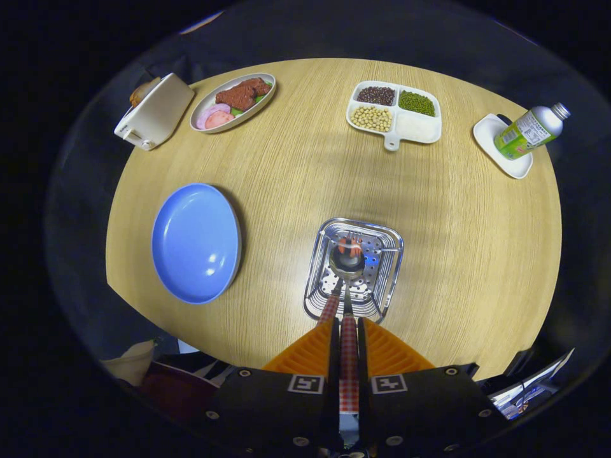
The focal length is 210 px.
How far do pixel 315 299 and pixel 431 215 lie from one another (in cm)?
20.2

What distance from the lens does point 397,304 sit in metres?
0.229

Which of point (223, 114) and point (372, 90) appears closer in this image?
point (372, 90)

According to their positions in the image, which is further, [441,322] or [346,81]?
[346,81]

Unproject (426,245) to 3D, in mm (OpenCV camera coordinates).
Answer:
(154, 23, 234)

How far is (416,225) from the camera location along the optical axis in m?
0.242

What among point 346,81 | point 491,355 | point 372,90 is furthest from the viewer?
point 346,81

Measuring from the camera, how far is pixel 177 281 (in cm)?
30.9

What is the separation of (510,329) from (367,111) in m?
0.474

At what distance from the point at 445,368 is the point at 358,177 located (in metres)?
0.268

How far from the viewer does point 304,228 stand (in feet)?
0.914

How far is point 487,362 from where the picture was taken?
16.4cm

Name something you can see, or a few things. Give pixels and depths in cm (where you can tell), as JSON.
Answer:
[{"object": "wire cutlery holder", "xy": [382, 280]}, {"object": "checked-handle utensil", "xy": [349, 359]}, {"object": "bench", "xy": [477, 242], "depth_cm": 21.4}]

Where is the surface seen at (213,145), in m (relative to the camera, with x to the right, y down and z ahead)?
(-0.186, -0.181, 0.346)

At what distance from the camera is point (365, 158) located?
0.906 feet

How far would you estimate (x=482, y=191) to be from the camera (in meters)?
0.223

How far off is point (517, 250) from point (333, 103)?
1.380 feet

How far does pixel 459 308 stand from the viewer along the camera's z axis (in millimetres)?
204
